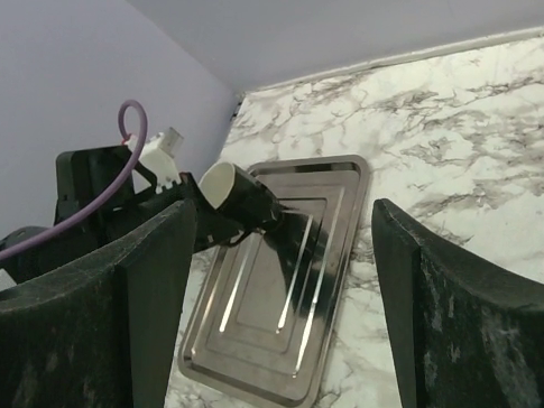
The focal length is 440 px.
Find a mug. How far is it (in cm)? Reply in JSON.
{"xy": [233, 192], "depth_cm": 58.6}
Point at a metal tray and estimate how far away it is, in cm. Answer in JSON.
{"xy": [256, 341], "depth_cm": 59.2}
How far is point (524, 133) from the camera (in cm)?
51.7
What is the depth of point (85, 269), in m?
0.089
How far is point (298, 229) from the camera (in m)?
0.651
